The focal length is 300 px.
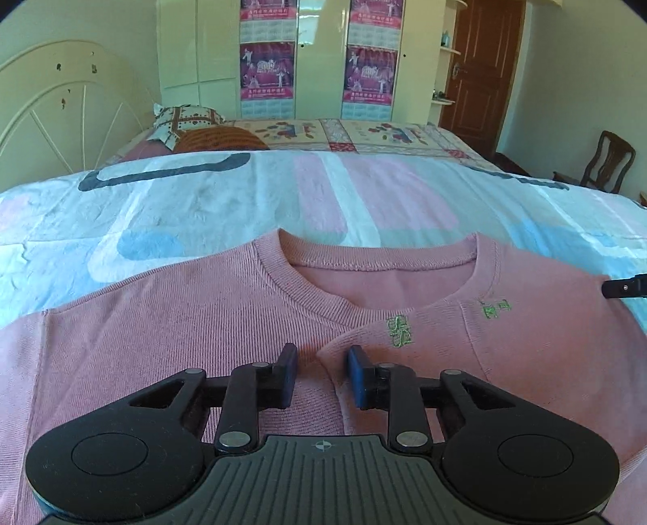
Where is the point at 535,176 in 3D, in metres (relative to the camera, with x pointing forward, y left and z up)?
(2.457, -2.194, 1.077)

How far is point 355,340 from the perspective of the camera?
0.536 ft

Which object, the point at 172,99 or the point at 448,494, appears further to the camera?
the point at 172,99

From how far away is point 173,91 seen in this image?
1.690m

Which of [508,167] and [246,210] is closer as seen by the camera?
[246,210]

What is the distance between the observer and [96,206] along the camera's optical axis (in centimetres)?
26.5

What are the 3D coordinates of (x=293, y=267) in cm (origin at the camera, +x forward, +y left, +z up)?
(21.2, 2.2, 0.9)

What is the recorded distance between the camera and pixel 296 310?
0.183m

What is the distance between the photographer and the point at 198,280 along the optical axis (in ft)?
0.635

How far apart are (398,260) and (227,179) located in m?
0.209

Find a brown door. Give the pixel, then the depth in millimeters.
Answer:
[481, 69], 2213 millimeters

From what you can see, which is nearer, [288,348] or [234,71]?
[288,348]

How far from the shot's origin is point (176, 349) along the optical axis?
155 millimetres

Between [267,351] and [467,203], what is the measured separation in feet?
0.899

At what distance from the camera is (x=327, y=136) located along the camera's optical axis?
135.7cm

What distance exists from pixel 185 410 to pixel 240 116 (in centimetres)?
231.9

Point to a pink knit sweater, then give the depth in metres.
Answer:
(210, 323), 0.170 metres

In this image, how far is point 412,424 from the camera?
0.067 m

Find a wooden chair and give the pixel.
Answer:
[607, 166]

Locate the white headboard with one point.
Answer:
[53,117]

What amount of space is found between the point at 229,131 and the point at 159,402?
4.091ft
